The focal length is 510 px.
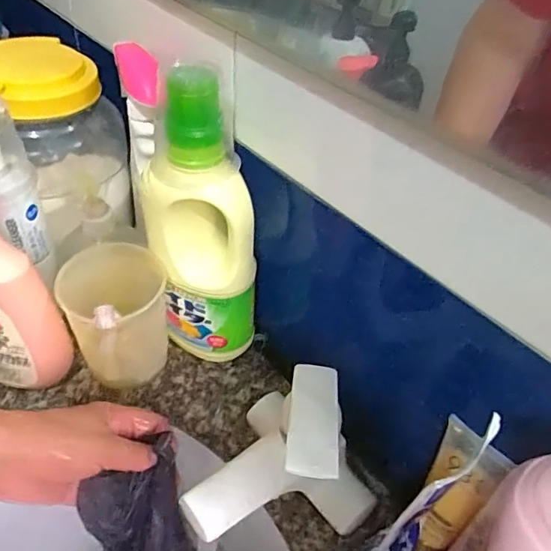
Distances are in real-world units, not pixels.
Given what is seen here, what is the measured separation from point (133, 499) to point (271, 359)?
18.1 cm

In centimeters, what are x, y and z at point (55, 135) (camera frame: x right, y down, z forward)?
(-20.7, -13.2, 47.9)

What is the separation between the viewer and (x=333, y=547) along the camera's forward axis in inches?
15.75

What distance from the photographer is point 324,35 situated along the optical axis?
66.1 cm

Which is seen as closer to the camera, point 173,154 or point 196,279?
point 173,154

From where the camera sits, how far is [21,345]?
423 millimetres

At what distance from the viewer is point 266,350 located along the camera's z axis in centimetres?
52.4

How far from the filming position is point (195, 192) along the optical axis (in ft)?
1.286

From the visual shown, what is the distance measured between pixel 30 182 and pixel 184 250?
0.488 feet

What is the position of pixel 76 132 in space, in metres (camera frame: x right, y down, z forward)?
(-0.192, -0.138, 0.493)

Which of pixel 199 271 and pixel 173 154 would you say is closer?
pixel 173 154

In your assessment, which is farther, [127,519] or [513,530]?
[127,519]

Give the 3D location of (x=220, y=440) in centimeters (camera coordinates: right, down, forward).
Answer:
(-4.9, 14.7, 46.0)

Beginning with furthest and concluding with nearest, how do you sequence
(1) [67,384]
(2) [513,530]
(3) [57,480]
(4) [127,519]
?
(1) [67,384]
(4) [127,519]
(3) [57,480]
(2) [513,530]

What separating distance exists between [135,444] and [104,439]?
0.031m

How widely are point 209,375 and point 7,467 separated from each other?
0.197 meters

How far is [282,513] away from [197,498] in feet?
0.284

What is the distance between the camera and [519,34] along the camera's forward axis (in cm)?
59.5

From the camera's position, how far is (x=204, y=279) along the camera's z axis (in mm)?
441

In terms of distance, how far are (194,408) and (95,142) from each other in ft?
0.898

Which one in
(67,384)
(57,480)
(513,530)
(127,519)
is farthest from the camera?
(67,384)

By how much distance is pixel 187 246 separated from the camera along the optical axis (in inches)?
16.88

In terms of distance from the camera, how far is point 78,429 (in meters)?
0.373
